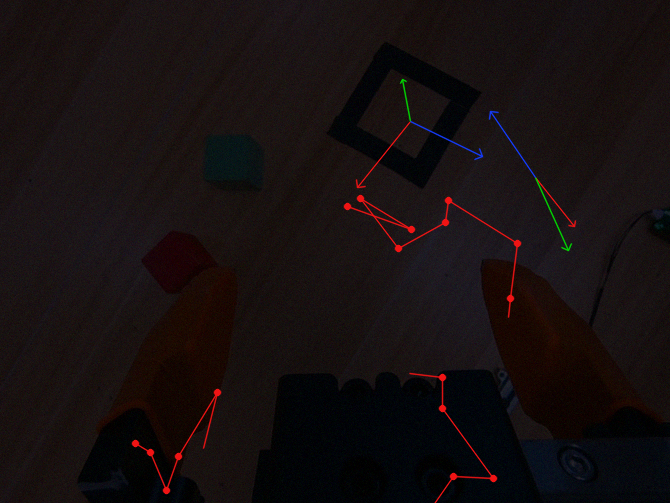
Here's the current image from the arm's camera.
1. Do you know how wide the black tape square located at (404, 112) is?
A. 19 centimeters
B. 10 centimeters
B.
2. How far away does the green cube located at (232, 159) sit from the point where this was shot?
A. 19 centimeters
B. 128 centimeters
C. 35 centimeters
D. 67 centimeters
C.
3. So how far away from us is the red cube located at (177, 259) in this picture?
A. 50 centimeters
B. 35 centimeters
B.
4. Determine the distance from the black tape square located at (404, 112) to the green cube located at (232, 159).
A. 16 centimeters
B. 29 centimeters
A.
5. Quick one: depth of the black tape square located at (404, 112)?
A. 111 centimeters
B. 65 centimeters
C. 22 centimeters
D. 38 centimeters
D.
